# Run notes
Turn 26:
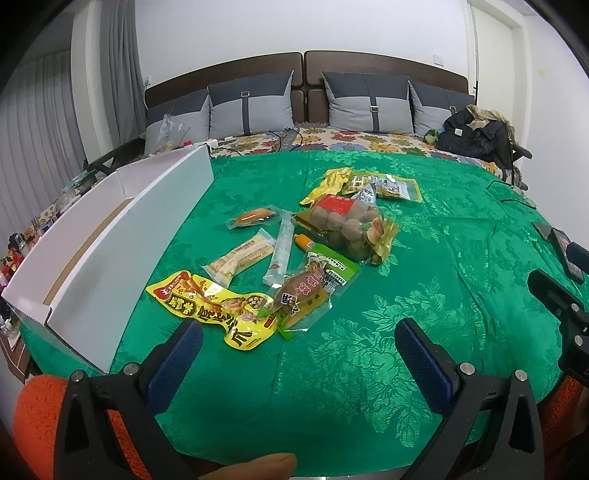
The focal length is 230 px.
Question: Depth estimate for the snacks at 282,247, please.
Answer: Roughly 28.8cm.

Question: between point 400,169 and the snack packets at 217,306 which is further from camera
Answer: Point 400,169.

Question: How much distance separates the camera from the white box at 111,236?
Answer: Roughly 19.9cm.

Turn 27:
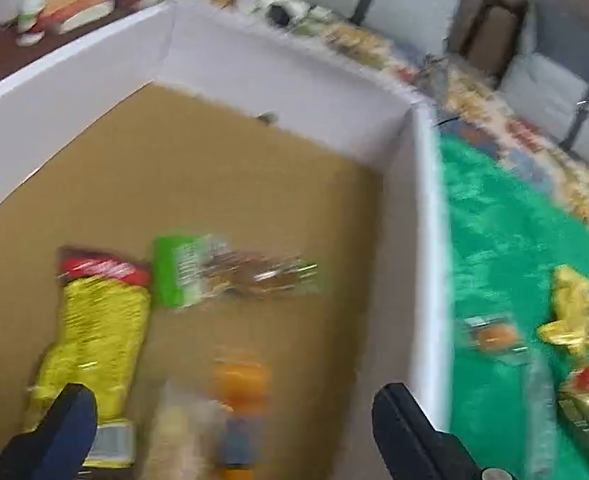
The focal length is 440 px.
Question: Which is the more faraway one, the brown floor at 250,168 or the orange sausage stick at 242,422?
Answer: The brown floor.

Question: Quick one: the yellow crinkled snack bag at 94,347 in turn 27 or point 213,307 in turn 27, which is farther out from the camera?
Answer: Point 213,307 in turn 27.

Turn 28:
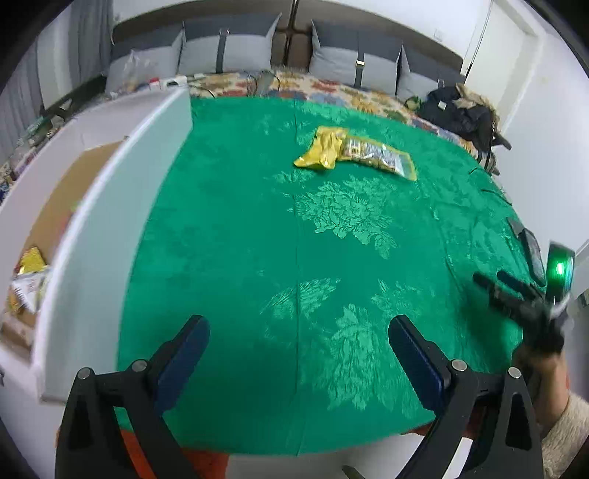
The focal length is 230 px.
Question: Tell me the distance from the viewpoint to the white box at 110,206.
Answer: Roughly 15.9cm.

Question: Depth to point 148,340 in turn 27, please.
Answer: Roughly 26.4cm.

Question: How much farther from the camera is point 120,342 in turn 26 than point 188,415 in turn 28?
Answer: 5.6cm.

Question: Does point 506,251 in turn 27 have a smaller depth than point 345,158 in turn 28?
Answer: No.

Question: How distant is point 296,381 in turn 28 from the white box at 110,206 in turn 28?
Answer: Roughly 23.8cm.

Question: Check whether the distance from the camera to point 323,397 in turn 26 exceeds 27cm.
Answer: No.

